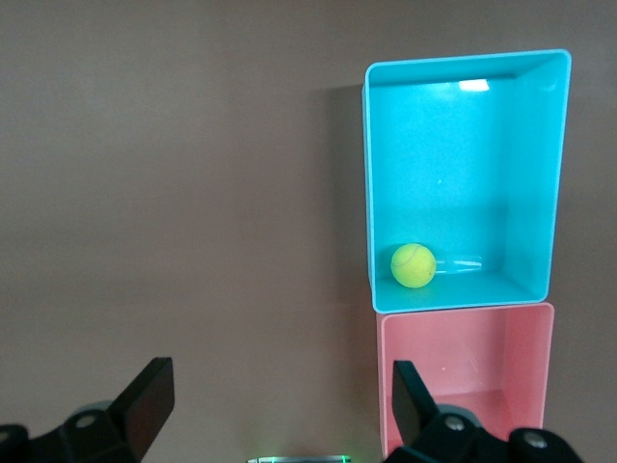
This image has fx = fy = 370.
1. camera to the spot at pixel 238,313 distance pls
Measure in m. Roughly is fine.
about 0.61 meters
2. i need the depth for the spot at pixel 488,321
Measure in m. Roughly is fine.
about 0.61 meters
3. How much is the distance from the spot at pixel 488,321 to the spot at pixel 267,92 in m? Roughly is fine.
about 0.50 meters
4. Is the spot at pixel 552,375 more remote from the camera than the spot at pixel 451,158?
yes
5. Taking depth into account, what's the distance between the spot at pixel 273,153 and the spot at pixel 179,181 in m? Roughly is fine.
about 0.15 meters
